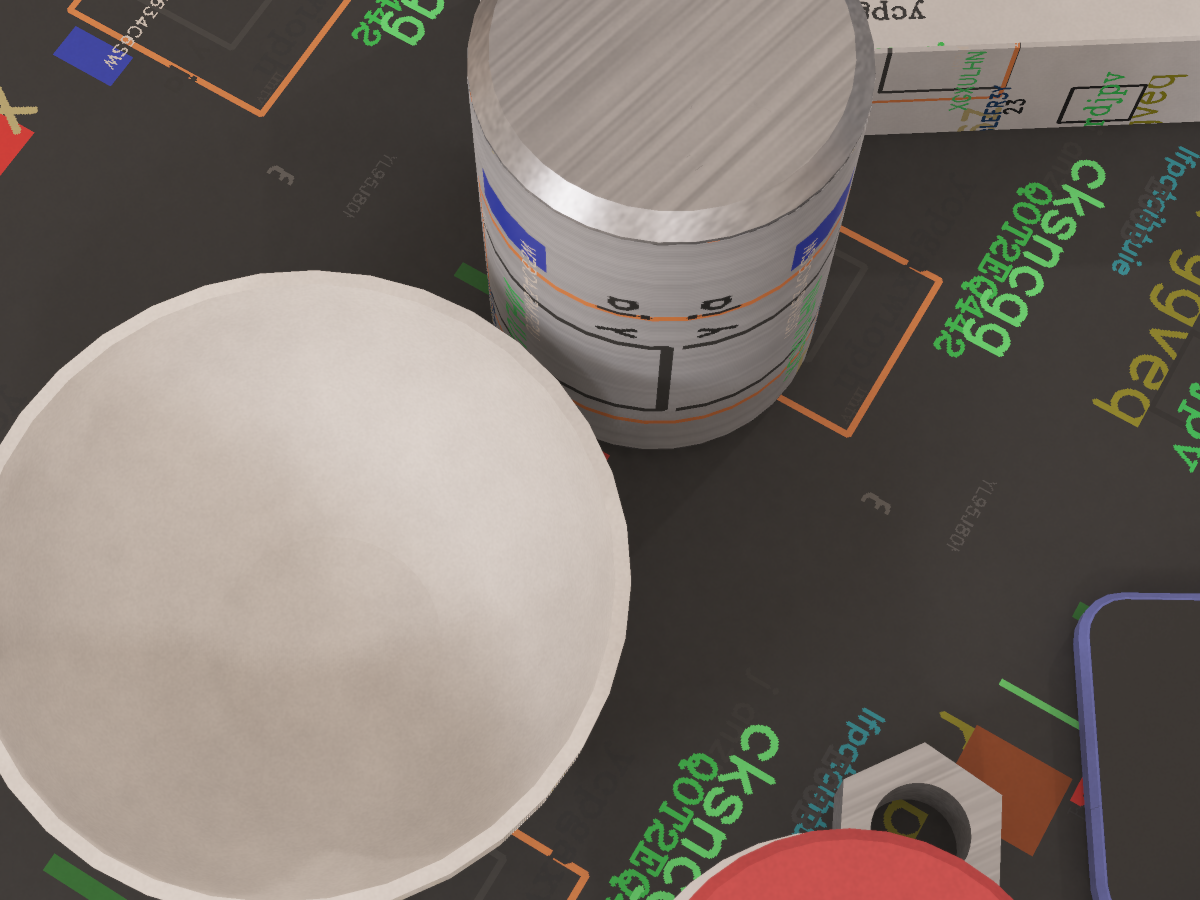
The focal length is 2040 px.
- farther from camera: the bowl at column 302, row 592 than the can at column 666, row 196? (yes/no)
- yes
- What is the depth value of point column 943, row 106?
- about 47.2 cm
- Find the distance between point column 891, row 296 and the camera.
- about 46.9 cm
